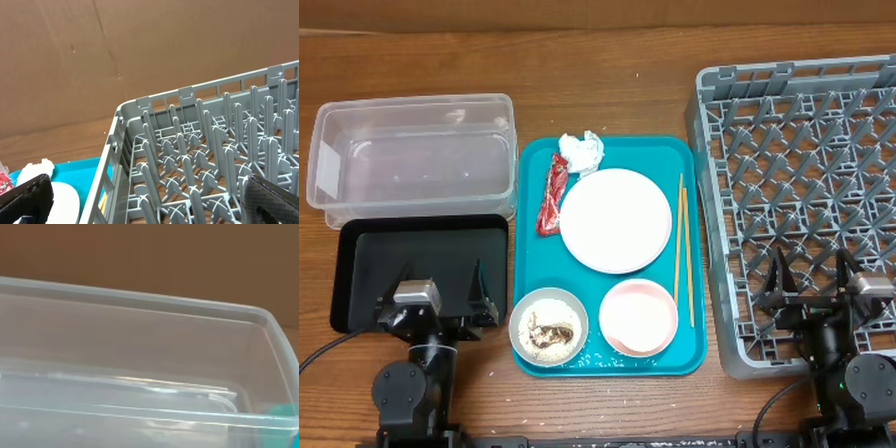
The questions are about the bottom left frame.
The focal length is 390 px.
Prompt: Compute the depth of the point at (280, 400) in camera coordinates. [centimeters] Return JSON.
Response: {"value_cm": 28.7}

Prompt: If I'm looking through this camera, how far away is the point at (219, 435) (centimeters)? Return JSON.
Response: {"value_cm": 23.6}

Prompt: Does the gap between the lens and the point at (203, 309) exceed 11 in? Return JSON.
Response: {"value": true}

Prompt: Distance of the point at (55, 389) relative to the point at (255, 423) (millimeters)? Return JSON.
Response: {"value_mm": 242}

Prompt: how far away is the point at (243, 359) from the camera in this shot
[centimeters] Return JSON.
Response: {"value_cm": 39.9}

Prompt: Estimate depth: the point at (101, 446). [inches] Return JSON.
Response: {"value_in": 13.4}

